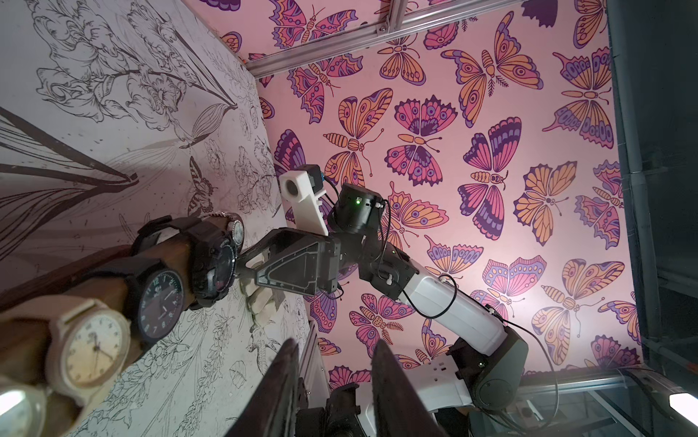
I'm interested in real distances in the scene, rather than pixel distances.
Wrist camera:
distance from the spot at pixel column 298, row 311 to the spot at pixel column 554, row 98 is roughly 86.0 cm
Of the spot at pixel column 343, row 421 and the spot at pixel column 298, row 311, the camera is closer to the spot at pixel column 343, row 421.
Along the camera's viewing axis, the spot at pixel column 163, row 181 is 29.0 cm out.
